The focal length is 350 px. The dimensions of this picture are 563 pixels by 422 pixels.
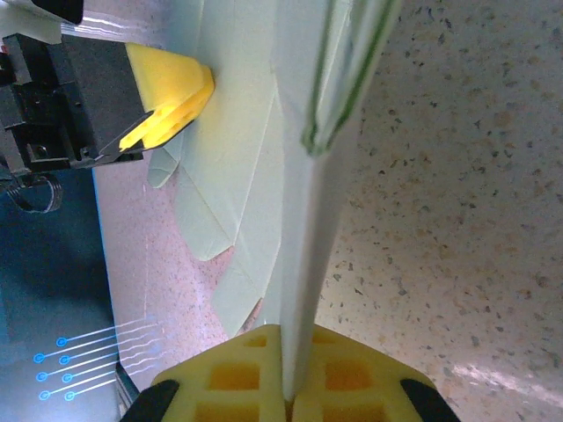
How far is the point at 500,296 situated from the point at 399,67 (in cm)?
7.6

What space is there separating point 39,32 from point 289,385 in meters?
0.233

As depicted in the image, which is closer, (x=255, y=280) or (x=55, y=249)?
(x=255, y=280)

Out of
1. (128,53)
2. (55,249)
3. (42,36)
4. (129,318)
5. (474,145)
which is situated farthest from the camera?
(55,249)

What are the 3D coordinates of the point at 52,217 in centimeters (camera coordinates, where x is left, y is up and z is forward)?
(46.0, -0.6, 68.1)

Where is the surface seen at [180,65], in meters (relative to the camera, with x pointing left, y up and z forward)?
(0.056, 0.081, 0.186)

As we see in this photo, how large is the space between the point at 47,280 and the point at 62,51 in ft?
2.120

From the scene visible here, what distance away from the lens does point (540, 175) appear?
84 mm

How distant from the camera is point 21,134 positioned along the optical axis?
6.73 inches

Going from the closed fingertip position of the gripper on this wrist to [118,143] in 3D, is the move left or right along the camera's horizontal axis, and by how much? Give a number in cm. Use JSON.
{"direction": "left", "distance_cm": 9.1}

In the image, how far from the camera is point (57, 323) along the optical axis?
2.218ft

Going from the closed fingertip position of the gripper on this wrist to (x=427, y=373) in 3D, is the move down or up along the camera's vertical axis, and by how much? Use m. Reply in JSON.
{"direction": "down", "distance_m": 0.019}

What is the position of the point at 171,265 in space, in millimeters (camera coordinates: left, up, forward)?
(105, -49, 325)

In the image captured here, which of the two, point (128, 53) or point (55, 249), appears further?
point (55, 249)

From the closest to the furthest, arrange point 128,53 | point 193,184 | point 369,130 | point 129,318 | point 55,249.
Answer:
point 369,130 → point 128,53 → point 193,184 → point 129,318 → point 55,249

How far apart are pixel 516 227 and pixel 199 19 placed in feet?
0.714

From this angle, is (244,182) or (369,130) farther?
(244,182)

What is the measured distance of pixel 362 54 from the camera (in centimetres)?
11.7

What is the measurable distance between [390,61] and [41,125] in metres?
0.173

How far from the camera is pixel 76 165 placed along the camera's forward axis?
7.59 inches

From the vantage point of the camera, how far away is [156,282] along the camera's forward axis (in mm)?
380

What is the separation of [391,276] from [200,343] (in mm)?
217

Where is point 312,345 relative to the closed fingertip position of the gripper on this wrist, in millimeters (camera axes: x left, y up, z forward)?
(-5, 5, -16)

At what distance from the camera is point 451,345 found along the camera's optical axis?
107mm

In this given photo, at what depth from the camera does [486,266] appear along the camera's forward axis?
96 mm

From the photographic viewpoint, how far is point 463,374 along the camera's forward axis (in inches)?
4.16

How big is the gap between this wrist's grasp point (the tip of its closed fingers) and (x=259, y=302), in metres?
0.111
